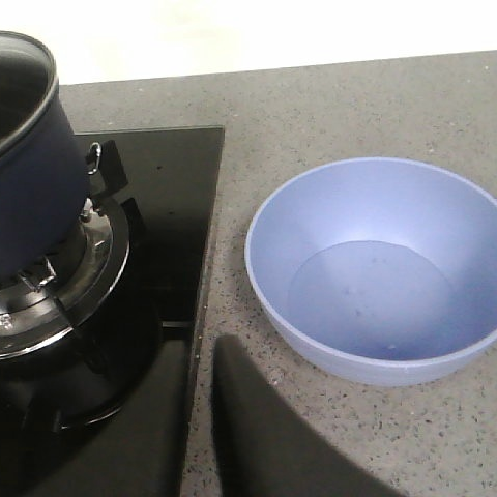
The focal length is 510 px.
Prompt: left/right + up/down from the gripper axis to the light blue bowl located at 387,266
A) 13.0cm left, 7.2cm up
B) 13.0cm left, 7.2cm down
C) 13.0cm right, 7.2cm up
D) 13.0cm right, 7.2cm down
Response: D

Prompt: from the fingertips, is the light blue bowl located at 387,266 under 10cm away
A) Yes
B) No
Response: B

